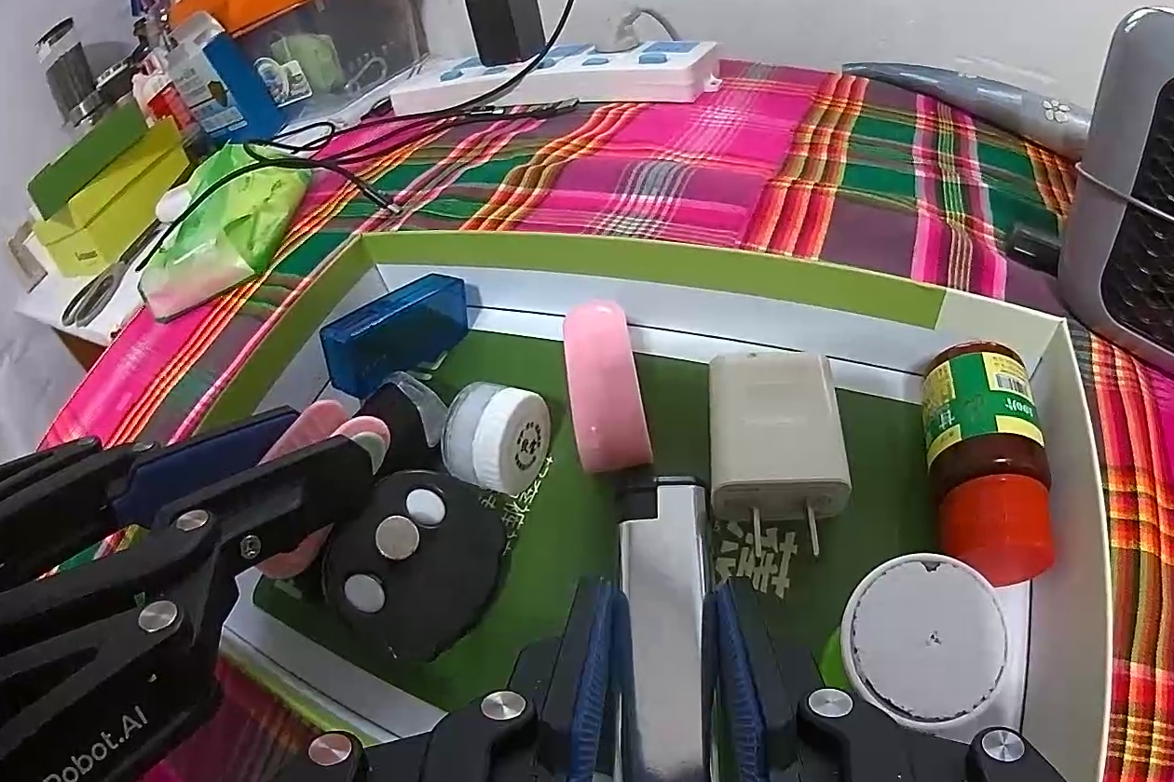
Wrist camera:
> Which way in the image would the white charger plug need to slide to cover the white-capped small jar at <496, 433>, right or left?
Left
> If the camera photo were rotated 180 degrees, which side of the white-capped small jar at <496, 433> would the white charger plug appear on: right or left?
Left
> Which half of the picture would contain the white round lid, left or right, after a flip that keeps the left and right edges where they are?
Right
> After rotating the image 360 degrees, does the silver lighter appear to the left of the red-capped jar at <988, 451>?
Yes
